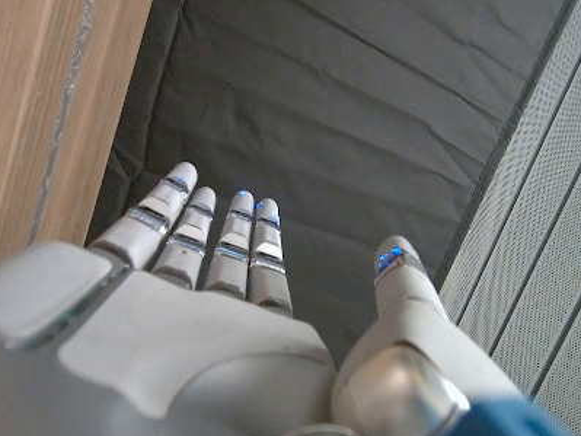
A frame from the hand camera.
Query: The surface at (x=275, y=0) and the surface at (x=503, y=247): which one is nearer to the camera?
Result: The surface at (x=275, y=0) is closest.
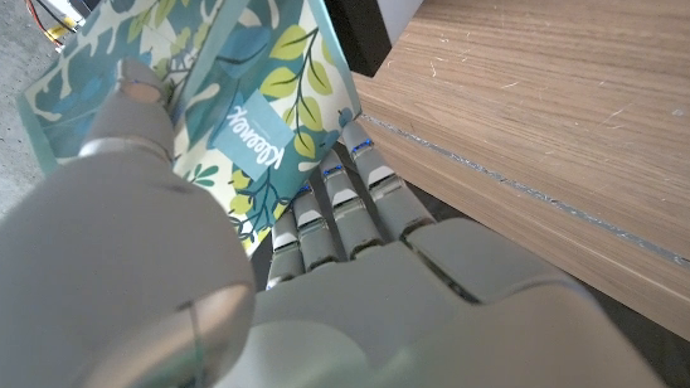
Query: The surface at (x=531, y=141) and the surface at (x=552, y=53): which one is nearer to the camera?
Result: The surface at (x=552, y=53) is closest.
